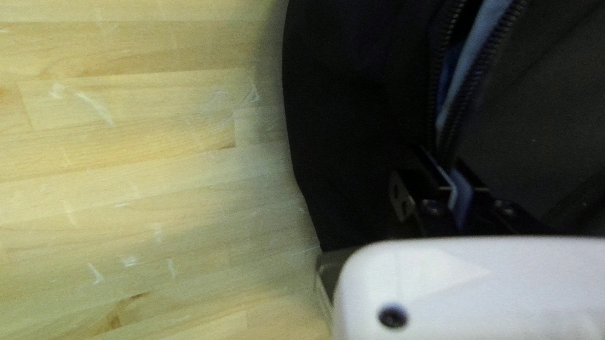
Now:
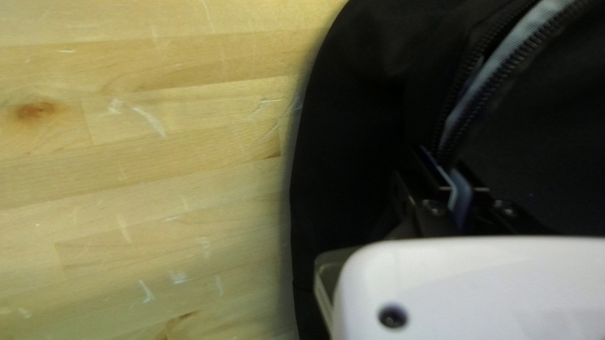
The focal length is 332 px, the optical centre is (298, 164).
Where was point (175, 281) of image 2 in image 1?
[126, 264]
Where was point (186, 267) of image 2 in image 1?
[136, 251]
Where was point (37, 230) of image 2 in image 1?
out of view
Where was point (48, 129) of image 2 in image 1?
out of view
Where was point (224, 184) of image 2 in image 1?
[176, 172]
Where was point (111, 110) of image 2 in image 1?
[52, 94]
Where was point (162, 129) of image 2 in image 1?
[109, 117]
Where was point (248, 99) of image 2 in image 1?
[202, 89]
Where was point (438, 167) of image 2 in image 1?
on the gripper
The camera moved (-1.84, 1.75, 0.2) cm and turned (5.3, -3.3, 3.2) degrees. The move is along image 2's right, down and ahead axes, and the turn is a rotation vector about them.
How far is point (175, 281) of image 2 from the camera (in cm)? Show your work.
In image 1: (126, 264)
Lens distortion: small
Corrected for the turn = (126, 264) rotated by (-5.3, 3.3, -3.2) degrees = (151, 304)
Parallax in x = 151 - 175 = -24 px
Pixels from centre = 151 - 298 = -147 px
Depth = (focal length · move right - pixels from centre · move ahead) / parallax = (332 · (-1.84) - (-147) · 0.2) / (-24) = (-610.88 - (-29.4)) / (-24) = -581.48 / (-24) = 24.2 cm
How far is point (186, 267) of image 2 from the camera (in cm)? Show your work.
In image 1: (136, 251)
Lens distortion: small
Corrected for the turn = (136, 251) rotated by (-5.3, 3.3, -3.2) degrees = (161, 291)
Parallax in x = 161 - 186 = -25 px
Pixels from centre = 161 - 298 = -137 px
Depth = (focal length · move right - pixels from centre · move ahead) / parallax = (332 · (-1.84) - (-137) · 0.2) / (-25) = (-610.88 - (-27.4)) / (-25) = -583.48 / (-25) = 23.3 cm
